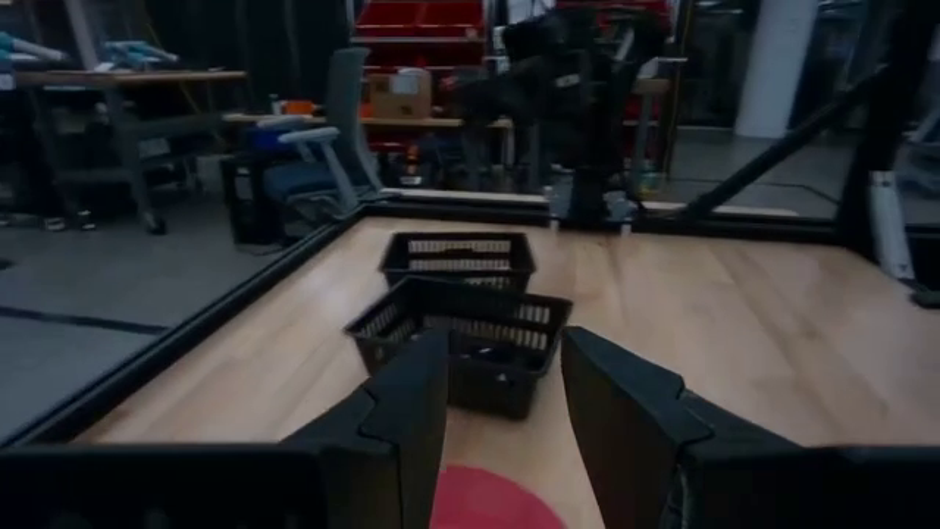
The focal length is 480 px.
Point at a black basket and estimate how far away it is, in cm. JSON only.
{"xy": [485, 257], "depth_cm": 56.0}
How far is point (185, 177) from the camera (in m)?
3.761
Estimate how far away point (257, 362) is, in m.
0.419
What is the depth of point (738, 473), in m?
0.051
